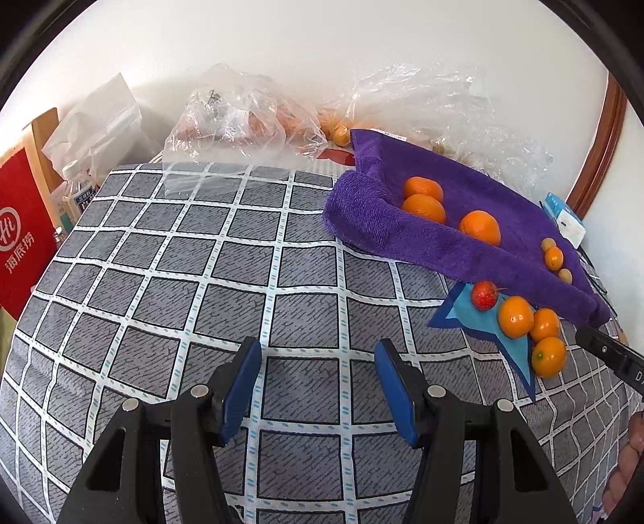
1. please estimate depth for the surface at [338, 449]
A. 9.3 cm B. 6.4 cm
A
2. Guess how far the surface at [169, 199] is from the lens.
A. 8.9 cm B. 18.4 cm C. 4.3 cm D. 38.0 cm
B
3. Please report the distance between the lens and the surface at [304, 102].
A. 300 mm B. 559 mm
A
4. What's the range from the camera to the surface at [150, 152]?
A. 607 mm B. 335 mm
B
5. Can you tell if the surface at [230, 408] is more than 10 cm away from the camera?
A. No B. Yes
A
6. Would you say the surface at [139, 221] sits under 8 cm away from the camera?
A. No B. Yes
A
